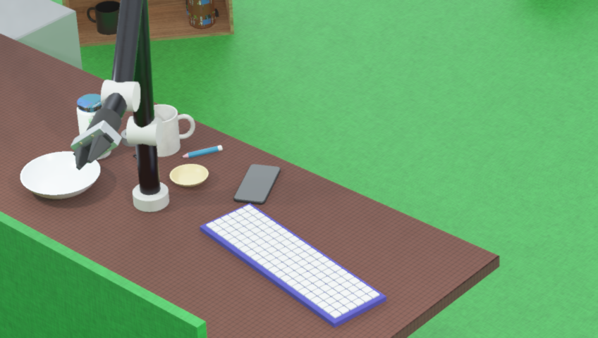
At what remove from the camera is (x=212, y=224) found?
356.3 cm

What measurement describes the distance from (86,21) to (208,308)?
266.1cm

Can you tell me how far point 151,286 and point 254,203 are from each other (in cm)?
34.4

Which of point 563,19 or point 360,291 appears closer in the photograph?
point 360,291

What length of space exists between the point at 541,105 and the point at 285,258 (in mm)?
2028

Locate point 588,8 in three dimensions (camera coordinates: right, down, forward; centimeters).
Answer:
(97.2, -53.8, 582.0)

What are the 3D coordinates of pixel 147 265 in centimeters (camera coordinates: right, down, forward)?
(-30.5, 19.4, 347.6)

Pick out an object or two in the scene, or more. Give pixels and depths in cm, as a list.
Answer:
- keyboard [293,265]: 343.2 cm

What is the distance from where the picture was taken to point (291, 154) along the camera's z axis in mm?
5101

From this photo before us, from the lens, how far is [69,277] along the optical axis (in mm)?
2959

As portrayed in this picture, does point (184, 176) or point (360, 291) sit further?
point (184, 176)

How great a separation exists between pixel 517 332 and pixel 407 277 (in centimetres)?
101.5

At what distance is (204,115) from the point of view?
5.31 meters

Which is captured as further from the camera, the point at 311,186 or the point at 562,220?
the point at 562,220

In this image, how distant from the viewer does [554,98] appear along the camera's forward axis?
5.32 meters

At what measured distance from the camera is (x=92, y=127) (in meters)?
3.21

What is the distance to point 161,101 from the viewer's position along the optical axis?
17.680 feet

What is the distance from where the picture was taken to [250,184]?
3.70 m
